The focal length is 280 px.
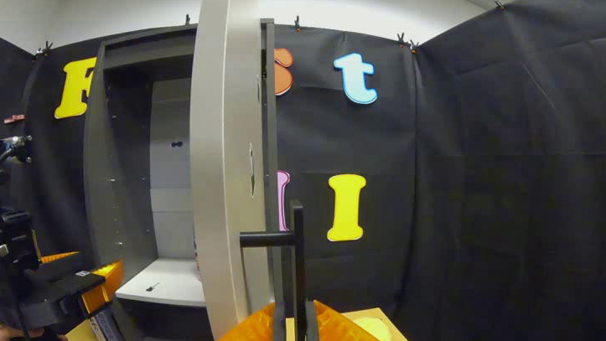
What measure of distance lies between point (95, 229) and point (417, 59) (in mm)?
1231

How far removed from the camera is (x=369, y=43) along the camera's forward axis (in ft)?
3.277

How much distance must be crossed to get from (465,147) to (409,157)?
0.264 metres

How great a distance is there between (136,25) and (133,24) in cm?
1.4

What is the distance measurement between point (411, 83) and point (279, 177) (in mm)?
700

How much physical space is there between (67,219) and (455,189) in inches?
51.58

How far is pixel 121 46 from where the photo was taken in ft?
1.094

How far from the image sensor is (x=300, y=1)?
3.256 ft

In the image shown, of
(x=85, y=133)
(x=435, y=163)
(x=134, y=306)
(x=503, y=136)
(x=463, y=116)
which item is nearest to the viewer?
(x=85, y=133)

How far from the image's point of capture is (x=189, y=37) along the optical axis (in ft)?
1.162

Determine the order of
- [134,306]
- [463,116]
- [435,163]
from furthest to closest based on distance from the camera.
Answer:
1. [435,163]
2. [463,116]
3. [134,306]

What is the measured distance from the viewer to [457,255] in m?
0.749

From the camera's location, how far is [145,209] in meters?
0.527

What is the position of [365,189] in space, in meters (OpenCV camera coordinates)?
(0.232, 0.079, 0.971)

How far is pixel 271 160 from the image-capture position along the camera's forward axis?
1.330 ft

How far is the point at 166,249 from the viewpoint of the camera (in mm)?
562

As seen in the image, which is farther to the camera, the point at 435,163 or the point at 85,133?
the point at 435,163

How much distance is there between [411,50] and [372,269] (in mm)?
1066

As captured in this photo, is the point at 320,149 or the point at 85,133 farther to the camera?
the point at 320,149

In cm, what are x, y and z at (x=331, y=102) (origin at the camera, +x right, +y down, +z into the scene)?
(10.5, -27.9, 94.7)

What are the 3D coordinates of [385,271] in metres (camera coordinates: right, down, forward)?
(0.341, 0.456, 0.986)

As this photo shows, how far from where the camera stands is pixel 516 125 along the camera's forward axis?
56.0cm

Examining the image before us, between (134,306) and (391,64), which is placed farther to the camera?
(391,64)
